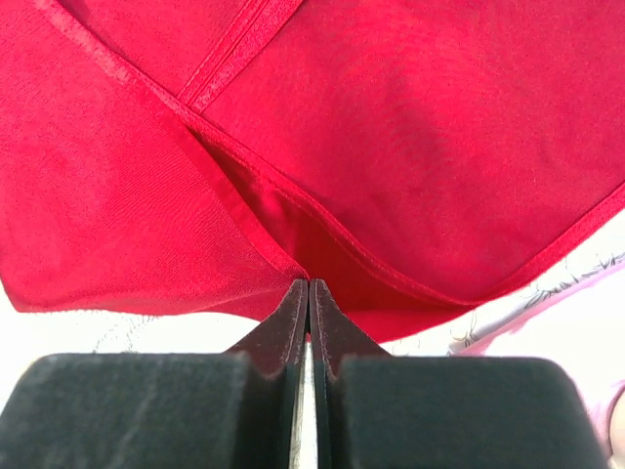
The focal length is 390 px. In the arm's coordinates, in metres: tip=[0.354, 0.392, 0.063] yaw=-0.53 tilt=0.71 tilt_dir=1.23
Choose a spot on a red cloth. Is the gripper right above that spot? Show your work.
Red cloth: pixel (207, 153)
Spot straight below the gripper: (322, 265)
Error right in the picture ≈ -0.057 m
Error up in the picture ≈ 0.052 m
Picture right, in the arm's axes = (cos(yaw), sin(yaw)) = (cos(-0.53), sin(-0.53)) = (0.863, -0.506)
Picture up, in the arm's axes = (-sin(yaw), cos(yaw)) = (0.506, 0.863)
Move = error right × picture right + error up × picture up = -0.057 × (0.863, -0.506) + 0.052 × (0.506, 0.863) = (-0.023, 0.074) m
Target = tip + move = (0.354, 0.392) + (-0.023, 0.074) = (0.331, 0.466) m
Length of the move = √((-0.023)² + 0.074²) = 0.077 m
Lined up (within 0.02 m)? 0.077 ≥ 0.02, so no
